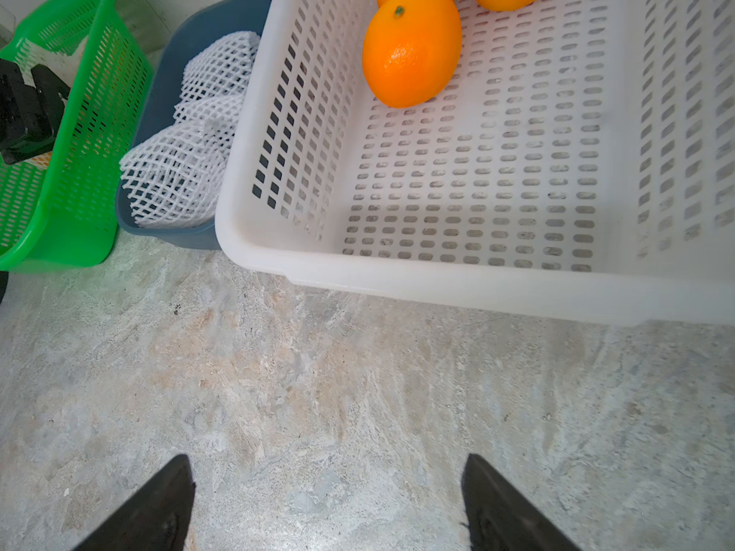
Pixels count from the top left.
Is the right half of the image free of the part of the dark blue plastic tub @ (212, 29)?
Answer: yes
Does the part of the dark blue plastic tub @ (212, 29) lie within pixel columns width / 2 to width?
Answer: no
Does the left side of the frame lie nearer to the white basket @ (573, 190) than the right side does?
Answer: no
